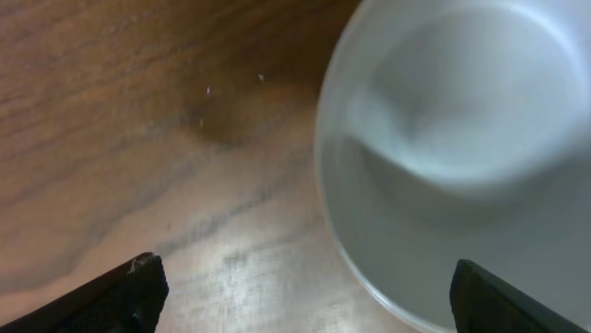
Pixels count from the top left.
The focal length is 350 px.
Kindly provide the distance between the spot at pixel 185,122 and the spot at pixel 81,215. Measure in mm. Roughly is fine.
61 millimetres
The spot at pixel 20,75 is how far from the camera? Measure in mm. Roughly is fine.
133 millimetres
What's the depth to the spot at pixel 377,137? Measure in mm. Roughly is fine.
133 millimetres
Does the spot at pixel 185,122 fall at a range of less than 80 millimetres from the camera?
no
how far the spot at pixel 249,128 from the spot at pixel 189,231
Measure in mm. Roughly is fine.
51 millimetres
